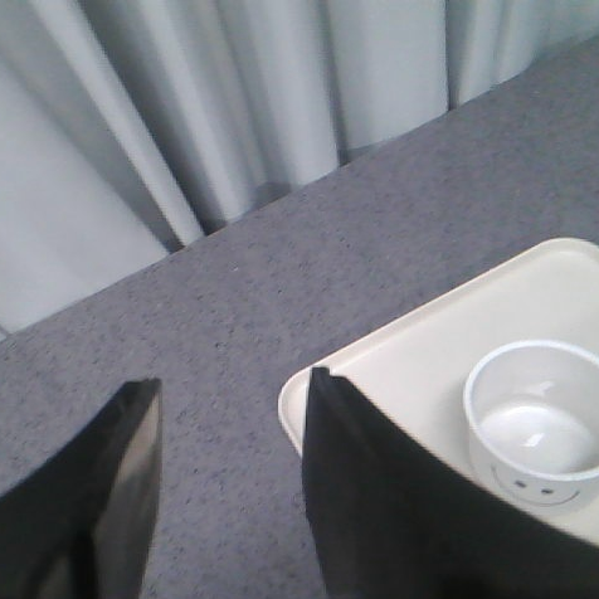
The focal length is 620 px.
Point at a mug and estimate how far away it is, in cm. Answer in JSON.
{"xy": [548, 405], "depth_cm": 45.8}
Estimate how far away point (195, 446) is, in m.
0.521
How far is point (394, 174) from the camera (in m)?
0.646
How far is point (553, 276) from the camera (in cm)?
52.0
